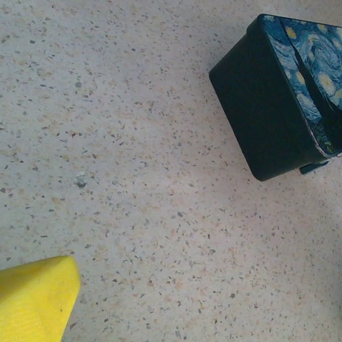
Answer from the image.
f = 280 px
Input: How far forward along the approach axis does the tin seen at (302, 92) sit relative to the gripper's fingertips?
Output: The approach-axis offset between the TCP and the tin seen at (302, 92) is 15.7 cm.
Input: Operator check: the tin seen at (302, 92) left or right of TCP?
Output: Measured against the claw, the tin seen at (302, 92) lies right.
